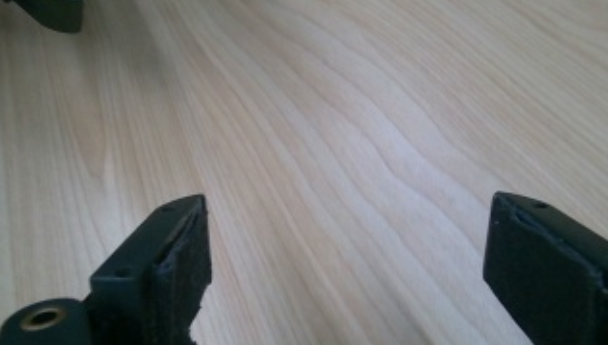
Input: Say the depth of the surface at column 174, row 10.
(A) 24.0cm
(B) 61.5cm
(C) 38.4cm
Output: A
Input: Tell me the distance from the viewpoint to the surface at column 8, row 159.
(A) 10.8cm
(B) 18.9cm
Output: B
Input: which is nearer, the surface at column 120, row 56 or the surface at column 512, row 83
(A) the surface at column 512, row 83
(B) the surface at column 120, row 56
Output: A
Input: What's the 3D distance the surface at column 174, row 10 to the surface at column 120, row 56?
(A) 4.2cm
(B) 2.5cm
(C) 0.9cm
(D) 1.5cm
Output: A
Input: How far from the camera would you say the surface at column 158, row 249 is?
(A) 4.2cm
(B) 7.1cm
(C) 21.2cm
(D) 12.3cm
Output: B
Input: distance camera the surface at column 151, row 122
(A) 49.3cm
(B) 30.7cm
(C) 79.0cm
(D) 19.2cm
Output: D
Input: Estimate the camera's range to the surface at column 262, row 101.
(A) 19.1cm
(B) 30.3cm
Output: A
